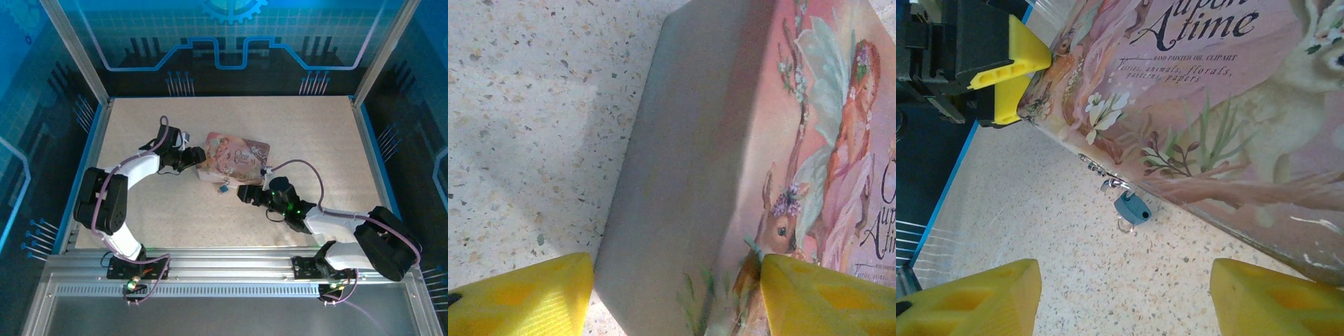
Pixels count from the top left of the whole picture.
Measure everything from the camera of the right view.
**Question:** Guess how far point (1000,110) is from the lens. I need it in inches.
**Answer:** about 10.2 inches

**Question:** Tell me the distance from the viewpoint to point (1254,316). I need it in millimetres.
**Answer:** about 65 millimetres

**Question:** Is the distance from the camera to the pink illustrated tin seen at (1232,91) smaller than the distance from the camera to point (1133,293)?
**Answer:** yes

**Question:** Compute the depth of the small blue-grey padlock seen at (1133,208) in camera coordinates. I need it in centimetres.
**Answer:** about 19.5 centimetres

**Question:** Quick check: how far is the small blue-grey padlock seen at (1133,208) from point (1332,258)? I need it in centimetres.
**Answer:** about 13.7 centimetres

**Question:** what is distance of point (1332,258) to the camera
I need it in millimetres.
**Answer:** about 65 millimetres

